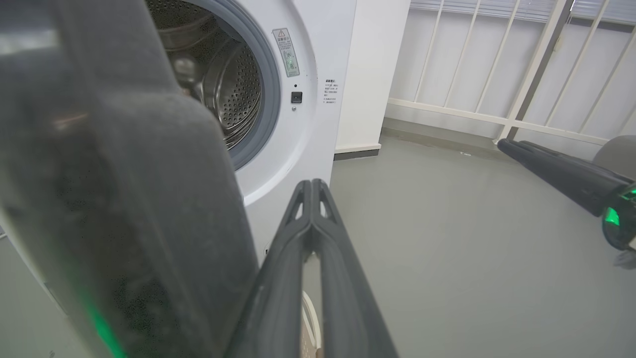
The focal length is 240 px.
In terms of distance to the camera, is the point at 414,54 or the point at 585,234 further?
the point at 414,54

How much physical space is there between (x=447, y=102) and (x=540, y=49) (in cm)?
56.2

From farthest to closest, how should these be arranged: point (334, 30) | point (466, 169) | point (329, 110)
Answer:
point (466, 169), point (329, 110), point (334, 30)

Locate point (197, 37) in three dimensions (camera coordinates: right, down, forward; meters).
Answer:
(-0.331, -0.375, 0.673)

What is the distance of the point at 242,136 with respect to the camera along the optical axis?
51.8cm

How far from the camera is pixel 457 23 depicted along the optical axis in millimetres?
1479

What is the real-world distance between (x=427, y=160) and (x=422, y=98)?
0.594 m

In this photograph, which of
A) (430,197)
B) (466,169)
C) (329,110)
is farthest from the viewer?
(466,169)

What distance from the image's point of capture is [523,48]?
1389 mm

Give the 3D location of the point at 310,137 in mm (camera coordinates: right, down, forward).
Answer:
(-11, -73, 521)

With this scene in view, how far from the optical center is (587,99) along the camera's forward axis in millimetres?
1367

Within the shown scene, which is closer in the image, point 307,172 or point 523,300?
point 307,172

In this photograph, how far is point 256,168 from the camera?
526 mm

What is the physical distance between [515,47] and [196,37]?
1733mm

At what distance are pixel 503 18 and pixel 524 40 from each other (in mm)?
180

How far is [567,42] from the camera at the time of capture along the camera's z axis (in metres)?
1.302

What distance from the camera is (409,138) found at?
1746mm

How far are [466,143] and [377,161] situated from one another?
2.707ft

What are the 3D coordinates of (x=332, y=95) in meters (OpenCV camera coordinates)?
(0.033, -0.154, 0.494)

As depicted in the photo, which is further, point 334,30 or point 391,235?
point 391,235

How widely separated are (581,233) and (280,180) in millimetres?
1275

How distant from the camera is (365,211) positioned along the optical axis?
973mm

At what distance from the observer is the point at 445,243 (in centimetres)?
84.6
